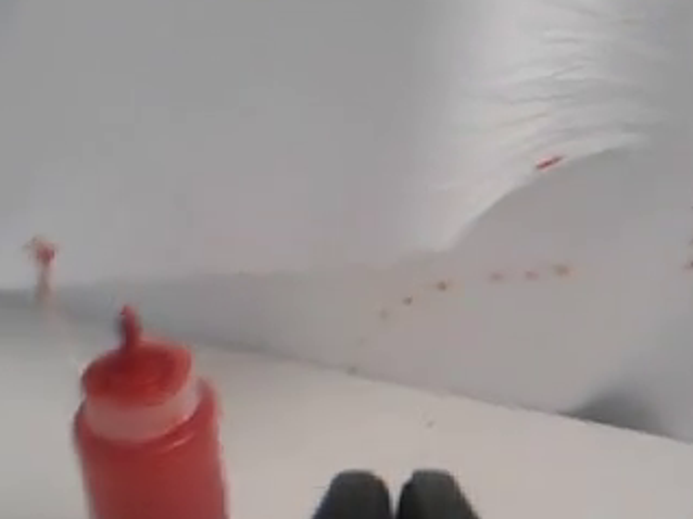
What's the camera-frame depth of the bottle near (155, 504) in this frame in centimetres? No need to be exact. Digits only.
53
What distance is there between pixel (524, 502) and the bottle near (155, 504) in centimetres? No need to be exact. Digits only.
27
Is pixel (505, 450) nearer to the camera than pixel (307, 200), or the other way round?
pixel (307, 200)
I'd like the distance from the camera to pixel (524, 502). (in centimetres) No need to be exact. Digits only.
69
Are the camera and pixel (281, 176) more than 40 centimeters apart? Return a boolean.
true
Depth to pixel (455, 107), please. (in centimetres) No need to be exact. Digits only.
55
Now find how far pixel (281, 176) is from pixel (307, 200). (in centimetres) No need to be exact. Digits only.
2
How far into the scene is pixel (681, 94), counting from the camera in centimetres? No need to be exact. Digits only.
55
